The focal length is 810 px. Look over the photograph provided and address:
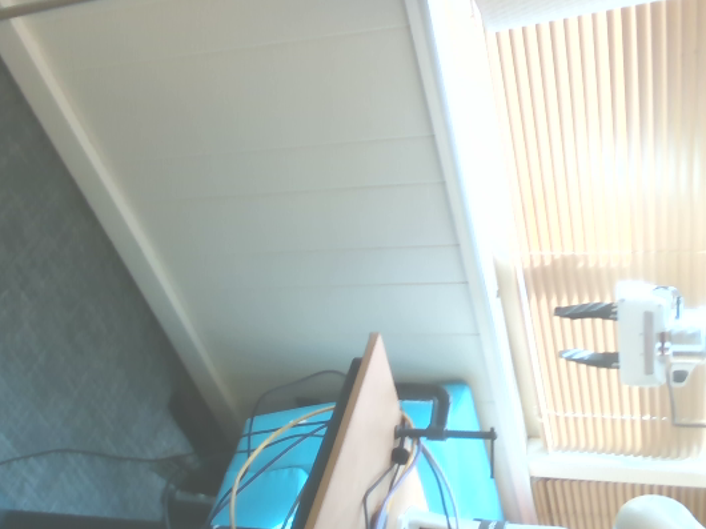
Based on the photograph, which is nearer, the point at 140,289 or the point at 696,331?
the point at 696,331

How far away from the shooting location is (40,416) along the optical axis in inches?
61.39

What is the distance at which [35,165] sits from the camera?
1563 mm

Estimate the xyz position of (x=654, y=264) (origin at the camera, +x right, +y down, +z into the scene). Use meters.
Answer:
(0.589, 0.000, 1.571)

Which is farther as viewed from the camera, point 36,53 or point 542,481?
point 542,481

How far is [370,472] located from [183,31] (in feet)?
2.775

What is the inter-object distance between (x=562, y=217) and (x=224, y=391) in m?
0.962

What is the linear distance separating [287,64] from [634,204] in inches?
27.09

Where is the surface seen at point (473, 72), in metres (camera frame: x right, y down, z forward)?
(0.215, -0.342, 1.435)

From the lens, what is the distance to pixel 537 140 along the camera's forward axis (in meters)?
1.474

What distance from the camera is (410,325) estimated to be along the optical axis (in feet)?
5.799

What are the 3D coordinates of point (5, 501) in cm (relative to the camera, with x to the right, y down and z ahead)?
(-61.5, 42.1, 146.6)

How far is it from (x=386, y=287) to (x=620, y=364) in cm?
50.9

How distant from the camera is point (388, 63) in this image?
137.3 centimetres

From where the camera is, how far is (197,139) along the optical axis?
1.563 metres

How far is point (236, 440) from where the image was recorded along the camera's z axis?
7.107 ft

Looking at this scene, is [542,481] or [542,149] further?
[542,481]

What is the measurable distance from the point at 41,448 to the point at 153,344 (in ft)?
1.291

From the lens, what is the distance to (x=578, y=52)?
1.356 m

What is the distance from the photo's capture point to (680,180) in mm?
1443

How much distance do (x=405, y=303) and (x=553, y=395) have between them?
0.445 meters
